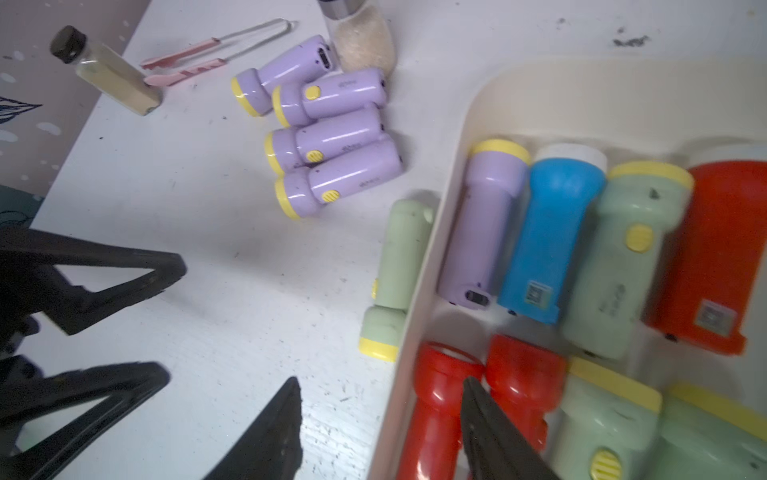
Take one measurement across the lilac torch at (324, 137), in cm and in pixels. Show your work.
Real size ≈ 12.1 cm
Edges: (266, 157), (380, 118)
Size in the image = √((380 - 266)² + (157 - 118)²) = 120 px
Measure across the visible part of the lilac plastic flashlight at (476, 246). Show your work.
Real size ≈ 11.9 cm
Edges: (461, 305), (505, 140)
Size in the image = √((505 - 461)² + (305 - 140)²) = 171 px
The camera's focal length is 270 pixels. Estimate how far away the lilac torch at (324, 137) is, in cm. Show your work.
Distance = focal length · real size / size in the image = 270 · 12.1 / 120 = 27.2 cm
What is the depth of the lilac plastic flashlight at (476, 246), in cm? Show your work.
Distance = focal length · real size / size in the image = 270 · 11.9 / 171 = 18.8 cm
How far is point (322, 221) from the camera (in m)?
0.286
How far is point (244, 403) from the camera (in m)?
0.259
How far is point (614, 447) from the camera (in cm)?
14.8
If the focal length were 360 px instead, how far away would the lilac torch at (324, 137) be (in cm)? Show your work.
Distance = focal length · real size / size in the image = 360 · 12.1 / 120 = 36.3 cm
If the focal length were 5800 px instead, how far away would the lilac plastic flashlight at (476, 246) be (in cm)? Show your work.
Distance = focal length · real size / size in the image = 5800 · 11.9 / 171 = 403.6 cm
